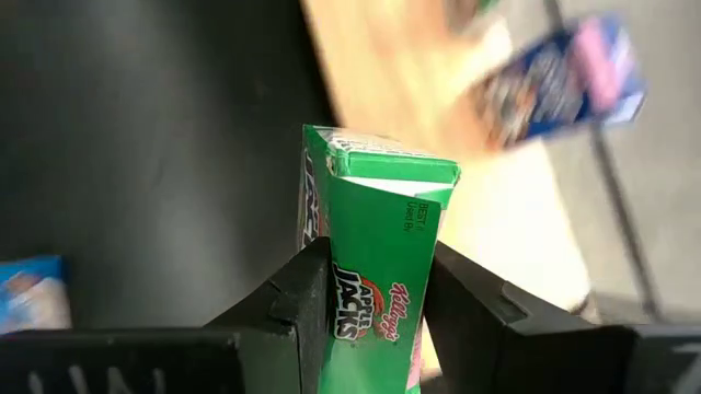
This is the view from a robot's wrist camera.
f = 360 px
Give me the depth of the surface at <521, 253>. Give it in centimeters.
That's 34.8 centimetres.
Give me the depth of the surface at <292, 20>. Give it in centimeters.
That's 36.2 centimetres.
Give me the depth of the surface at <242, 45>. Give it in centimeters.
That's 34.7 centimetres.
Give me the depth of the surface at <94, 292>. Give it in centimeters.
That's 29.7 centimetres.
